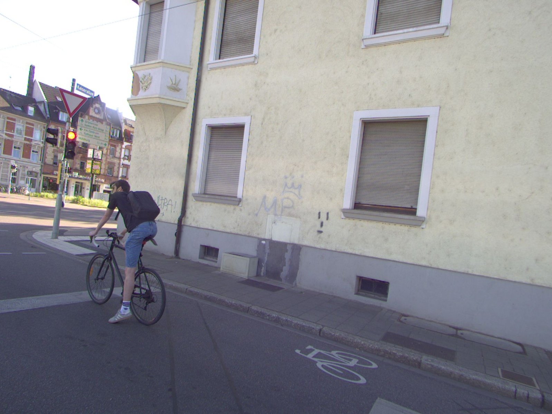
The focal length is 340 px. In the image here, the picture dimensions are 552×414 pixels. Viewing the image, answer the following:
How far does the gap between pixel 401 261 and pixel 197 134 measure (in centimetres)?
582

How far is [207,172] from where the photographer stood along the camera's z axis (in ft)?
29.2

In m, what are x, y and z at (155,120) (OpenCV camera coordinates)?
(-3.45, -2.36, 9.63)

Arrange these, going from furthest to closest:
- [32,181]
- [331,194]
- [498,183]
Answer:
[32,181]
[331,194]
[498,183]

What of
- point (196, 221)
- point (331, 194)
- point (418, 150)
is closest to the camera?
point (418, 150)

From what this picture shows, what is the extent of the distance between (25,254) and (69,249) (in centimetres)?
132

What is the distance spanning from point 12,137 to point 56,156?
263 inches

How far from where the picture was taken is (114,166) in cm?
6434

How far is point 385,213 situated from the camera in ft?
21.8

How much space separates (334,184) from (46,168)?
60584 mm

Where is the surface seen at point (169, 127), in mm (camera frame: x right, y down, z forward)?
(-2984, -2135, 9499)

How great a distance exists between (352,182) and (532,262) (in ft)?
10.2

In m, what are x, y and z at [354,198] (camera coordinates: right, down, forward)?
(1.59, -0.16, 6.96)

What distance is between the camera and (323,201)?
281 inches

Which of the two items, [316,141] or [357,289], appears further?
[316,141]

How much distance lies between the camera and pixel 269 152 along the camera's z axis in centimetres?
783

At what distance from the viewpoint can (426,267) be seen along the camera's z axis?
20.0 feet

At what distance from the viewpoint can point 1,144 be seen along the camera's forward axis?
158 feet

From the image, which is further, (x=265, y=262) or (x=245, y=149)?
(x=245, y=149)

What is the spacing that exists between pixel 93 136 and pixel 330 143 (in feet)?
25.4

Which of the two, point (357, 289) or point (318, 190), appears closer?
point (357, 289)

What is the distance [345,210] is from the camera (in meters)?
6.76

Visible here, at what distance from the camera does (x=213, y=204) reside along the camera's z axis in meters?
8.54
